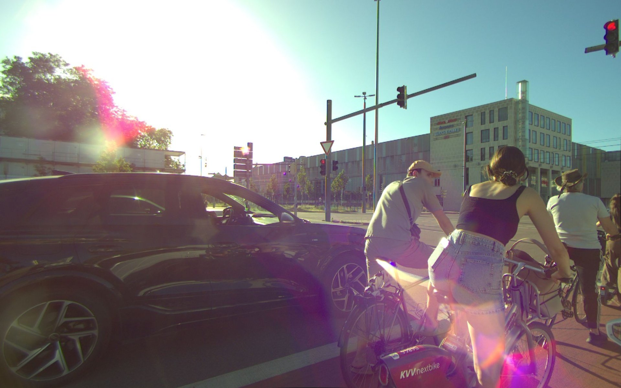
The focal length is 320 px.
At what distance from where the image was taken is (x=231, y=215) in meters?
4.85

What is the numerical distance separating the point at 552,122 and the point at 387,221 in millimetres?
86515

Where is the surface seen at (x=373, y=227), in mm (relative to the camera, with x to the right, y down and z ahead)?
(478, 238, 2521)

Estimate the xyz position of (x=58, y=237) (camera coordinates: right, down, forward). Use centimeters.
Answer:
(-197, 31, 247)

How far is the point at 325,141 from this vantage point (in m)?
16.3

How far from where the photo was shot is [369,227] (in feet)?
8.33

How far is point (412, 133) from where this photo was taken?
256 ft

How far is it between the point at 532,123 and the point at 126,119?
76602 mm

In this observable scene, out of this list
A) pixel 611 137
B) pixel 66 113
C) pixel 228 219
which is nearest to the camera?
pixel 228 219

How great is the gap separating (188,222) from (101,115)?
2189 inches

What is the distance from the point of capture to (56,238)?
2.43 m

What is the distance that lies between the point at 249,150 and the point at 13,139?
28.8 meters

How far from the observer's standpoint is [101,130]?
53.6 meters

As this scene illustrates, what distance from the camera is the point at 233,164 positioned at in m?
32.5

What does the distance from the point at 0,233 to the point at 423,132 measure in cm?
8010

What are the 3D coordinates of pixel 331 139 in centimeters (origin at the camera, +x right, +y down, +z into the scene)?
(94, -277, 1614)

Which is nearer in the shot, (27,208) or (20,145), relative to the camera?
(27,208)

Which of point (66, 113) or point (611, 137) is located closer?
point (611, 137)

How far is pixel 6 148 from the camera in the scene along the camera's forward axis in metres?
36.9

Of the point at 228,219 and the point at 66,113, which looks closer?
the point at 228,219

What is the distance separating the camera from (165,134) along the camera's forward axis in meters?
64.4

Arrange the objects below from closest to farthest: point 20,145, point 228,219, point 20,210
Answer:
point 20,210 < point 228,219 < point 20,145

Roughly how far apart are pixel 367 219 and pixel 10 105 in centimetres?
6591
